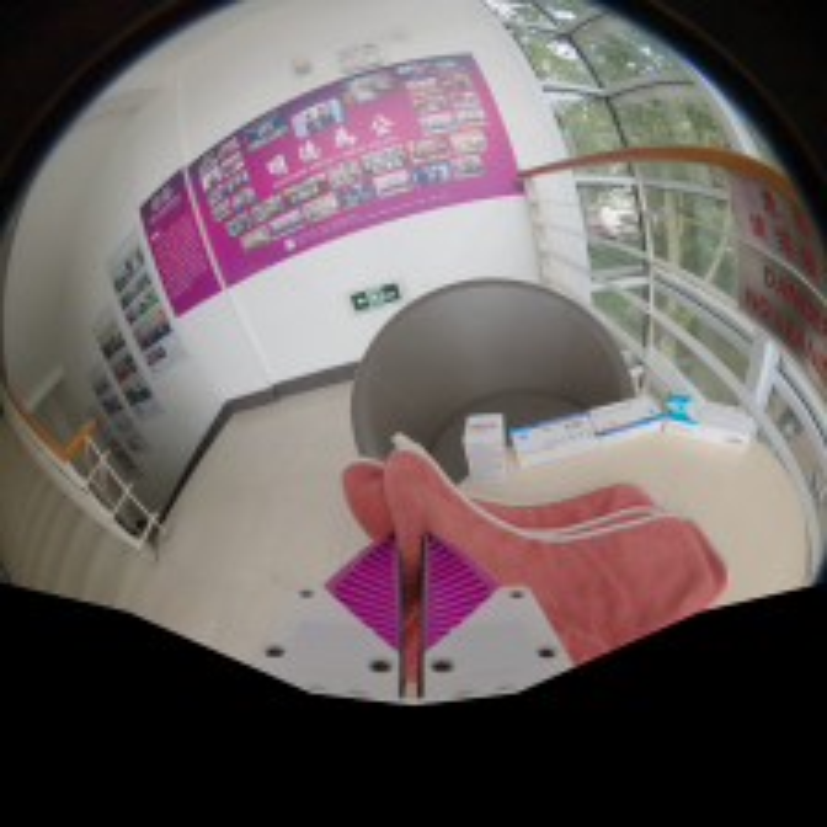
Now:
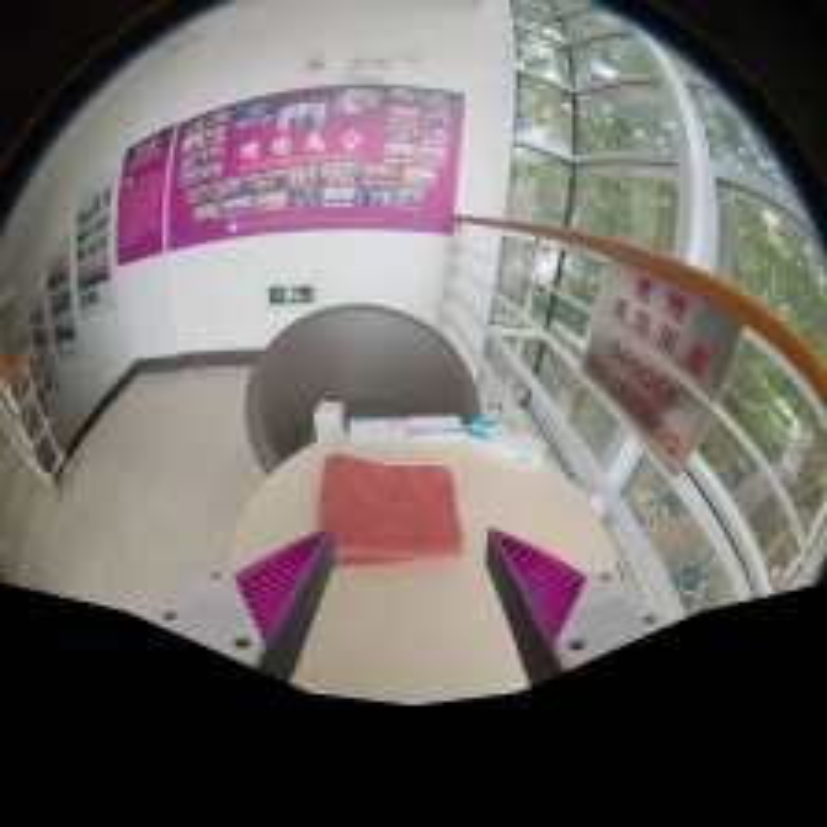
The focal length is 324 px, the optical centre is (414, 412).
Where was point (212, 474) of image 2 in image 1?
[330, 505]
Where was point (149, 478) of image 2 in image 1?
[259, 521]
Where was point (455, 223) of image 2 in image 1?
[525, 179]
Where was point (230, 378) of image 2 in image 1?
[332, 398]
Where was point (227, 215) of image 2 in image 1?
[279, 235]
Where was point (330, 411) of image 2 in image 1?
[487, 431]
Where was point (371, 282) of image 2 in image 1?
[457, 263]
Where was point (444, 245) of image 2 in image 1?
[522, 204]
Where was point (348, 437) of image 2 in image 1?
[516, 460]
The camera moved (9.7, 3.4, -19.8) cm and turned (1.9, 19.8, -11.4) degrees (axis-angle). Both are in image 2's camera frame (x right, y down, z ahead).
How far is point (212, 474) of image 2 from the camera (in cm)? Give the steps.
Match in image 1: (330, 505)
Lens distortion: too large to triangulate
Depth by eye ≈ 142.7 cm
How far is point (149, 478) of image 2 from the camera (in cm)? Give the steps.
Match in image 1: (259, 521)
Lens distortion: too large to triangulate
Depth by eye ≈ 130.2 cm
